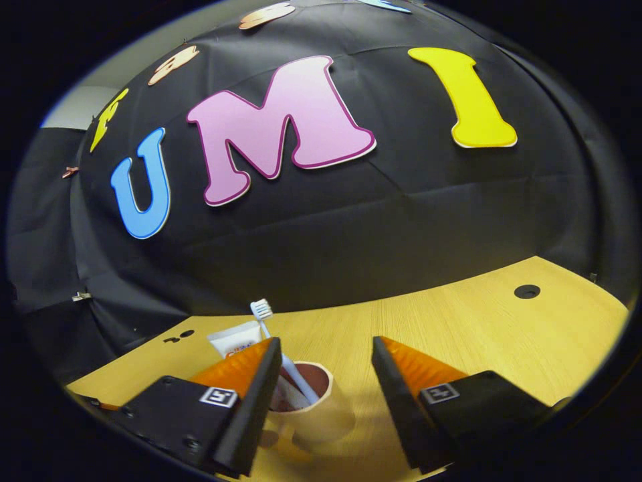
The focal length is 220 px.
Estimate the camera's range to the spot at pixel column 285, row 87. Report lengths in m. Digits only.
0.311
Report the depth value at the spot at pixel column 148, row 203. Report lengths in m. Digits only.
0.426
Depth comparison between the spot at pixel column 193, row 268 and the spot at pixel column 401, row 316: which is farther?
spot at pixel column 193, row 268
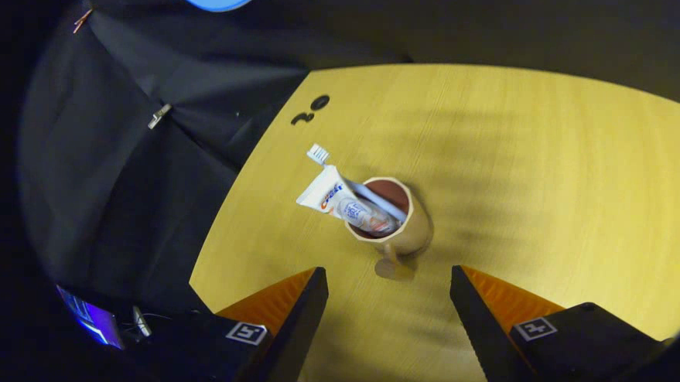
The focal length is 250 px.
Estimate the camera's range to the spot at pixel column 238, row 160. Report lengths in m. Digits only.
0.903
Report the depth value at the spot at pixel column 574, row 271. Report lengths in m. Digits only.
0.182
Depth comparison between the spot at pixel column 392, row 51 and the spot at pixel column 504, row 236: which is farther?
spot at pixel column 392, row 51
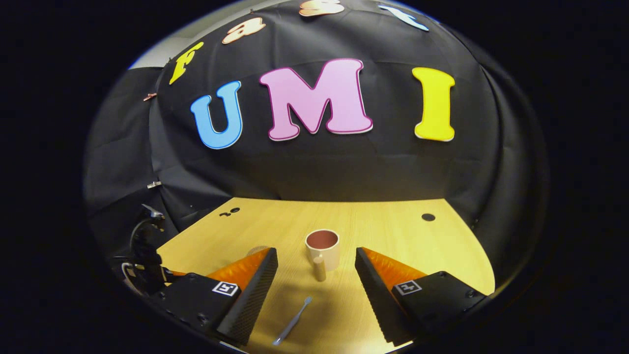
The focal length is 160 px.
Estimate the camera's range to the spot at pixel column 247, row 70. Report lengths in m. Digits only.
0.406
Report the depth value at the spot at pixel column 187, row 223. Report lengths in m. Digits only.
0.732
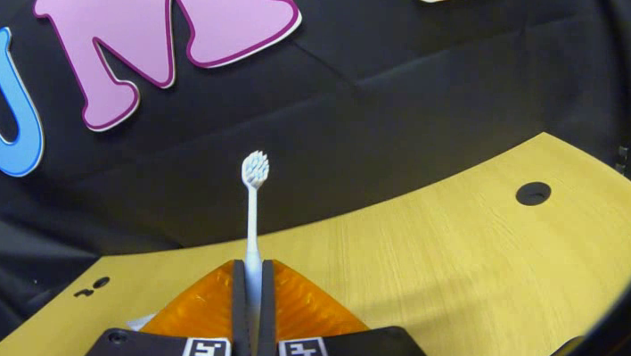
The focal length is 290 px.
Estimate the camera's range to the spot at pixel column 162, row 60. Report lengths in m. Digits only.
0.294
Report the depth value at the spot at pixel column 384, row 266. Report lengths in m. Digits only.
0.340
